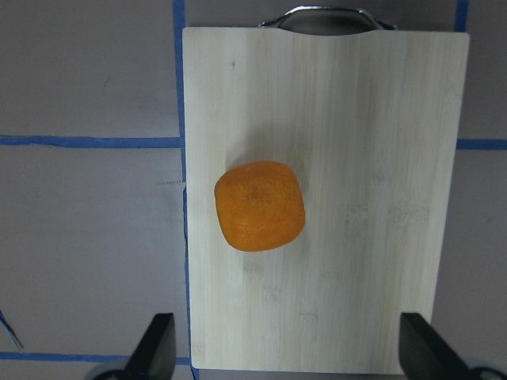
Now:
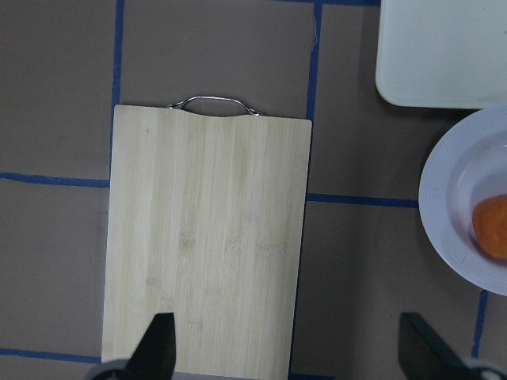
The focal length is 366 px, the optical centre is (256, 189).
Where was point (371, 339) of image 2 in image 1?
out of view
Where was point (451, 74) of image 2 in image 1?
out of view
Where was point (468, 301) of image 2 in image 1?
out of view
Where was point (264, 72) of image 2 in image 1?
out of view
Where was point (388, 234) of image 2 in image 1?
out of view
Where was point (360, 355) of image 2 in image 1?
out of view
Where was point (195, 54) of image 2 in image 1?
out of view
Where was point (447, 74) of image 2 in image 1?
out of view
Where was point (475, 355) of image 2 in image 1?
out of view
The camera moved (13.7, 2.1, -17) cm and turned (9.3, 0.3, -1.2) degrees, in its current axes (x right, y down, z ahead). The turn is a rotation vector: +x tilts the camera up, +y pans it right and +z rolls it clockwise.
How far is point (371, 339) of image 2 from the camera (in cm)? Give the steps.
Match in image 1: out of view, so can't triangulate
Estimated depth ≈ 47.7 cm
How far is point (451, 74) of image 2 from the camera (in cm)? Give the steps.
Match in image 1: out of view, so can't triangulate
Estimated depth ≈ 44.6 cm
